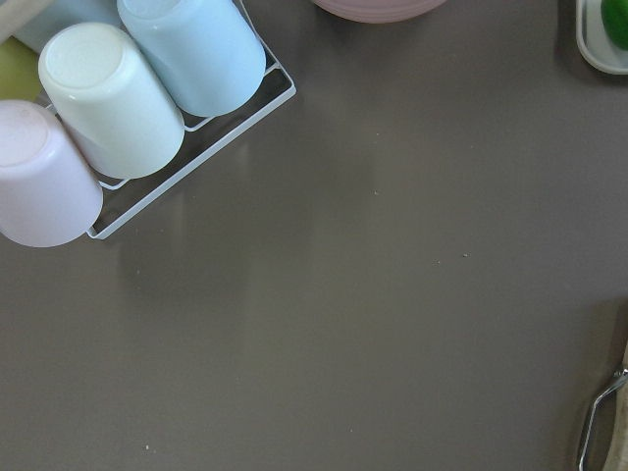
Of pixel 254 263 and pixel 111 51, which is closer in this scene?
pixel 111 51

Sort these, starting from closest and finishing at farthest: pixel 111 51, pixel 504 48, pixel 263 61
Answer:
pixel 111 51 → pixel 263 61 → pixel 504 48

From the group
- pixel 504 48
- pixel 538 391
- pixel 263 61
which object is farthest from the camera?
pixel 504 48

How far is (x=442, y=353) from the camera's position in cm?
37.1

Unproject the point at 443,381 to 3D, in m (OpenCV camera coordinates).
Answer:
(0.104, 0.116, 0.369)

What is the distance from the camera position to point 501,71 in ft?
1.261

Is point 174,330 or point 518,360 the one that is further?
point 174,330

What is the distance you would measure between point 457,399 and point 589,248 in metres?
0.160

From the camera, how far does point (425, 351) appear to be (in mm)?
373

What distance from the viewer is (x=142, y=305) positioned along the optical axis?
404mm

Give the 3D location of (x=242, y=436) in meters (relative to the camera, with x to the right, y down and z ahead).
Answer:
(-0.060, 0.166, 0.384)

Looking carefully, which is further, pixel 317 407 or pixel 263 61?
pixel 317 407

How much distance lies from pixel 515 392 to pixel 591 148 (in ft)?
0.676

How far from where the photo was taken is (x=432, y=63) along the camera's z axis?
39.2cm

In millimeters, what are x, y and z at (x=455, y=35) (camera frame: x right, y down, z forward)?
(121, -174, 391)

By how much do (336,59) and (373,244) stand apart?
6.57 inches

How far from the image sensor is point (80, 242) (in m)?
0.415

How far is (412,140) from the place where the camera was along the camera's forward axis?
388mm

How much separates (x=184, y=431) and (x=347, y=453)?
0.457 ft

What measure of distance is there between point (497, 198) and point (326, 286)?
0.520ft

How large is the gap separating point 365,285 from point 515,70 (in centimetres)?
22.0

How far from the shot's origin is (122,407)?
0.398 meters

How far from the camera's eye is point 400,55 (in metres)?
0.396
